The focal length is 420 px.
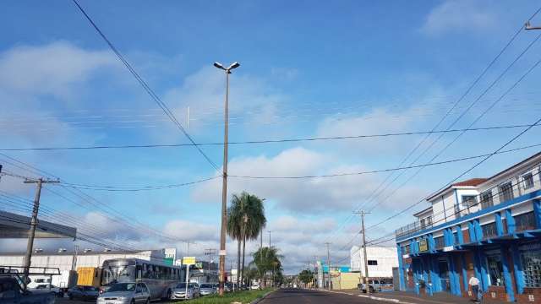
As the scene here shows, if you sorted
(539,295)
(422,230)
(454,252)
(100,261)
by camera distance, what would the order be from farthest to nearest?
(100,261) → (422,230) → (454,252) → (539,295)

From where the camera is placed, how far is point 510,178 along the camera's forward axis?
3127 cm

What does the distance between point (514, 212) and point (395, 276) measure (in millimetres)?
32566

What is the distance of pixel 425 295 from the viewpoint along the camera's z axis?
37.7 metres

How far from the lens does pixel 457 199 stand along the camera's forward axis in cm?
3778

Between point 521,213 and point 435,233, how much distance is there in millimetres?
14576

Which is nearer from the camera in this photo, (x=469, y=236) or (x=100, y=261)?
(x=469, y=236)

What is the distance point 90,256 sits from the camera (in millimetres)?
79062

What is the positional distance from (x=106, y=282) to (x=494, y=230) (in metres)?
27.8

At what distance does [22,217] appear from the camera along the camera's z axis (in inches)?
1391

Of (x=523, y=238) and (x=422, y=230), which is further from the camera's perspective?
(x=422, y=230)

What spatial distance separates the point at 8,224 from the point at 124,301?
20.9 m

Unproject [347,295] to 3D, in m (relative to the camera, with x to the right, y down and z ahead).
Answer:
(8.82, 16.35, 48.41)

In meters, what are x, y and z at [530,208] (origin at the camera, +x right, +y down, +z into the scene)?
(15.34, 3.32, 25.05)

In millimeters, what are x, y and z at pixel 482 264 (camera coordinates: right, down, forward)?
(15868, 8457, 31797)

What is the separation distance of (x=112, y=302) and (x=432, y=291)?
31898mm

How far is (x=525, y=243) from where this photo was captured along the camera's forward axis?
26.2 metres

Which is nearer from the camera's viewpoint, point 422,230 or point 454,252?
point 454,252

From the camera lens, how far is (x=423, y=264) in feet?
147

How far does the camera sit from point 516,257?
26.9m

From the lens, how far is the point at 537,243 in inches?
975

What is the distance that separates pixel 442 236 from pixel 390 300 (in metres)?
9.77

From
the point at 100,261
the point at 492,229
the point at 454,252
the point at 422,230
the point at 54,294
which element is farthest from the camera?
the point at 100,261
